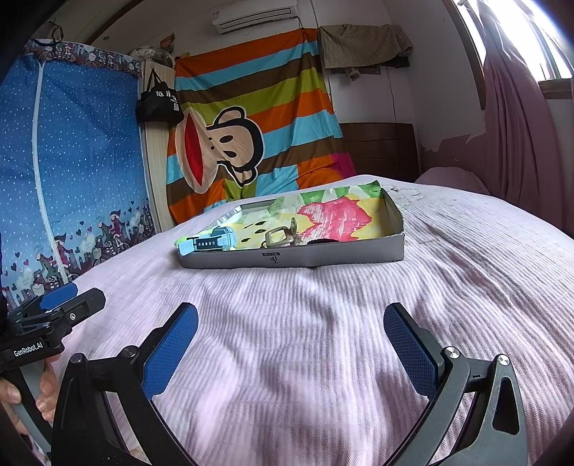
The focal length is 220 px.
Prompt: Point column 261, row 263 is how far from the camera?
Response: The camera is separated from point column 261, row 263 by 28.9 centimeters.

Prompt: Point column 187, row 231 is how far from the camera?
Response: The camera is separated from point column 187, row 231 by 45.5 centimeters.

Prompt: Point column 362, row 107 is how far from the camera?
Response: The camera is separated from point column 362, row 107 by 146.5 centimeters.

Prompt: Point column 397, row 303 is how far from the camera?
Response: The camera is separated from point column 397, row 303 by 10.1 centimeters.

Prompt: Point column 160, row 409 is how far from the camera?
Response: The camera is separated from point column 160, row 409 by 11.2 centimeters.

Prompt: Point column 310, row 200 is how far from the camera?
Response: The camera is separated from point column 310, row 200 by 47.9 centimeters.

